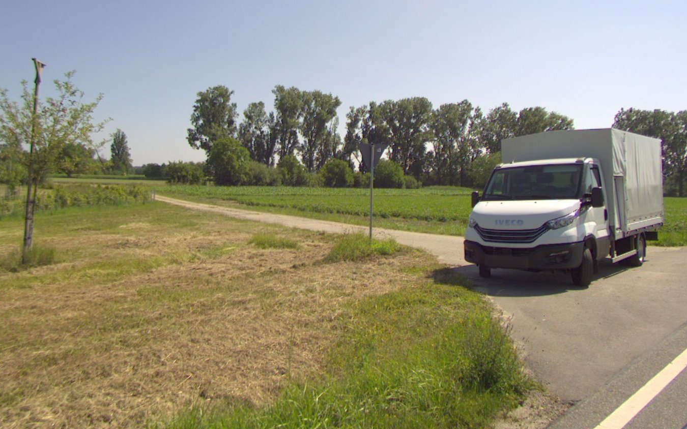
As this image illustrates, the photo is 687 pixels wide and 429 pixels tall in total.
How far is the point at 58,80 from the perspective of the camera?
9.91m

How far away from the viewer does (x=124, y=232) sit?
1884 centimetres

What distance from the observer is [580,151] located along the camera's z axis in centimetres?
1059

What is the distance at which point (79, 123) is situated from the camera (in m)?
10.1

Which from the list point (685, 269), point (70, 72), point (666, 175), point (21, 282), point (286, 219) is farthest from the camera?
point (286, 219)

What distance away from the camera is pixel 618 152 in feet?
33.4

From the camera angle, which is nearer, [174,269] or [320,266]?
[174,269]

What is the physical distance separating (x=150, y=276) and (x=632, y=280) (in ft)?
28.4

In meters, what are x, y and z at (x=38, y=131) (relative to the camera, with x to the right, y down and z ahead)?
(-6.40, -1.66, 9.89)

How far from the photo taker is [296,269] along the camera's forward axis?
1052cm

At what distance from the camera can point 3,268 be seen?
9611 mm

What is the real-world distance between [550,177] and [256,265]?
6.26 m

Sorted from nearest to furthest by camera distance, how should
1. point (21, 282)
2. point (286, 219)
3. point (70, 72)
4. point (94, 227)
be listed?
point (21, 282), point (70, 72), point (94, 227), point (286, 219)

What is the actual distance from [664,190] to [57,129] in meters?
14.4

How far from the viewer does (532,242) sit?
8883mm

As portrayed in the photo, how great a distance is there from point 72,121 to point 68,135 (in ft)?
2.04

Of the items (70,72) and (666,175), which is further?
(666,175)

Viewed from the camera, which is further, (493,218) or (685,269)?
(685,269)

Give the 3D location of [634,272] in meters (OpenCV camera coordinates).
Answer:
(5.66, 1.08, 10.79)

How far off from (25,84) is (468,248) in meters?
9.39

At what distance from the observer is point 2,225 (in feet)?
64.6

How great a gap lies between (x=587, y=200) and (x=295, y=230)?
39.3 ft

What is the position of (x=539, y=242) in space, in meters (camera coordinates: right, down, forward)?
(3.18, 0.44, 8.82)
